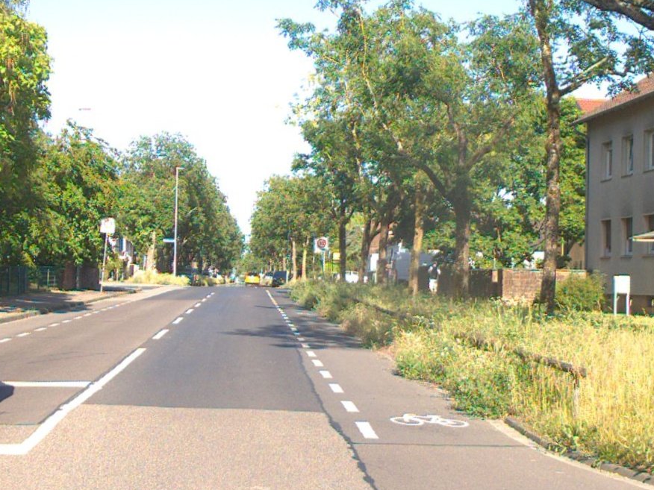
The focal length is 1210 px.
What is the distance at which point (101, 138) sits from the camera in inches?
2241

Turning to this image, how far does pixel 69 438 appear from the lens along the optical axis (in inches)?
379

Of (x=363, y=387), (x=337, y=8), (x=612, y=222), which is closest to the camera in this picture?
(x=363, y=387)

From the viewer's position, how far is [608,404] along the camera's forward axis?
10107mm

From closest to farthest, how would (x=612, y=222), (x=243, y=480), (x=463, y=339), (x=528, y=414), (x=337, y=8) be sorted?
(x=243, y=480), (x=528, y=414), (x=463, y=339), (x=337, y=8), (x=612, y=222)

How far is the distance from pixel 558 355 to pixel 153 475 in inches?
196

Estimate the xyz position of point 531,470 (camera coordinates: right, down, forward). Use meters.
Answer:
(1.50, 1.57, 8.91)

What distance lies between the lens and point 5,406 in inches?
452

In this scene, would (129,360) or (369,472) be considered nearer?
(369,472)

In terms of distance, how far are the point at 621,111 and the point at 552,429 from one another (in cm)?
3518

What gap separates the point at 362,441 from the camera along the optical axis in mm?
10160

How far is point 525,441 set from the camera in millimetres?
10502

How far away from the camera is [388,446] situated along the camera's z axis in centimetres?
993

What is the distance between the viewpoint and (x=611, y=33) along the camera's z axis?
23.4 meters

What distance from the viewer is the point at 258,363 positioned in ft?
57.7

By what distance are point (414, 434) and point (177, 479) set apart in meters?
3.16

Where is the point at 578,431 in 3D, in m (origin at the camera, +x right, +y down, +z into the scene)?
(2.09, 1.49, 10.15)

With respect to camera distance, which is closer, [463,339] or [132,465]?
[132,465]

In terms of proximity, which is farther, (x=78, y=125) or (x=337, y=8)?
(x=78, y=125)

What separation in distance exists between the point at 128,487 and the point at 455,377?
7202mm

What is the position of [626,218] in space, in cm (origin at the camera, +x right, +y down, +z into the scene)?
(1068, -91, 4362)

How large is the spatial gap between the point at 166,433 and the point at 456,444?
244 cm

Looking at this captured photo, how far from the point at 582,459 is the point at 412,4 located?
23884 millimetres
